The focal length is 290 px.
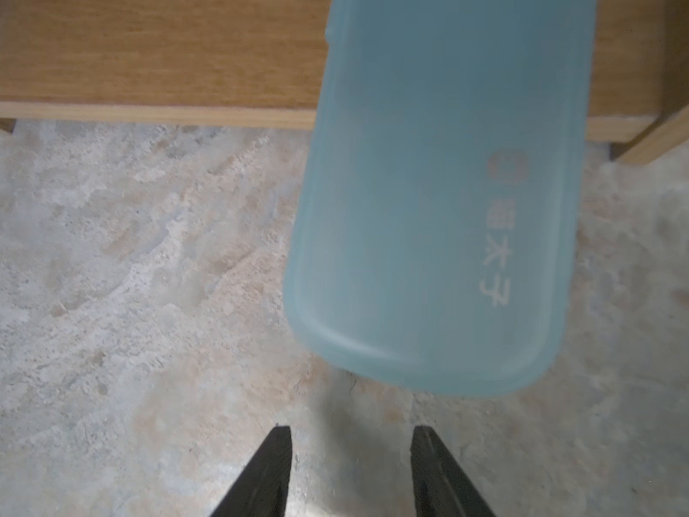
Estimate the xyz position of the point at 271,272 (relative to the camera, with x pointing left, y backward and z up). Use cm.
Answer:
(3.3, -13.3, -0.6)

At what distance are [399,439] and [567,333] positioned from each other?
0.239 ft

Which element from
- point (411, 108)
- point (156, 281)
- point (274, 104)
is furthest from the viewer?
point (156, 281)

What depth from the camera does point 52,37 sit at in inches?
6.13

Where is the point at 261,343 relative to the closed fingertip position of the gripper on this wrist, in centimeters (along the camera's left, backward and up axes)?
(4.0, -3.5, 1.9)

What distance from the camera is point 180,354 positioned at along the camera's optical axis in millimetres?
136

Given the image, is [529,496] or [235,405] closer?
[529,496]

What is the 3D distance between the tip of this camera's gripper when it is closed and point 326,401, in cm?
2.6

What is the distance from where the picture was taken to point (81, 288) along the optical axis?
0.155 meters

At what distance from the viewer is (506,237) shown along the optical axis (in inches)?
3.11

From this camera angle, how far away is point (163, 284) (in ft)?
0.475

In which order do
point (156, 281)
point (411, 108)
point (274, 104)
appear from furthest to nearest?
point (156, 281)
point (274, 104)
point (411, 108)

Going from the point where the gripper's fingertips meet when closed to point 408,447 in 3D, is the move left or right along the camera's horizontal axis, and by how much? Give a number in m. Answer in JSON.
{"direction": "right", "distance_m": 0.021}

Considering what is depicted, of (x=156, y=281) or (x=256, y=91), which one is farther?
(x=156, y=281)

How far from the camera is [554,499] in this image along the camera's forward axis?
0.313 ft

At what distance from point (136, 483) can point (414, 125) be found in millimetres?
180

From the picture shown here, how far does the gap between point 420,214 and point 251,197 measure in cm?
8.9

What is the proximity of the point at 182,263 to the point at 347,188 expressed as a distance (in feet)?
0.321

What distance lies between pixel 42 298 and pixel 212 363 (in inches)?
4.27

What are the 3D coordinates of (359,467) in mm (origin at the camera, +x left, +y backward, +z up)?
(-6, -110, -76)

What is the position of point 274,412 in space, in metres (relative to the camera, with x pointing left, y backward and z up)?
(0.030, -0.121, -0.061)

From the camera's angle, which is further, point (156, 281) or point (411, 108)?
point (156, 281)

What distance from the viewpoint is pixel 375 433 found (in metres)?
0.111

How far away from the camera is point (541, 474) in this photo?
0.320ft

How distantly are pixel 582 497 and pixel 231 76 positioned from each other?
0.199m

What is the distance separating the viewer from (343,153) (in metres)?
0.095

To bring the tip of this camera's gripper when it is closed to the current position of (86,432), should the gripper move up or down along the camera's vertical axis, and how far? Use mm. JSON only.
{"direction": "down", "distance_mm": 24}
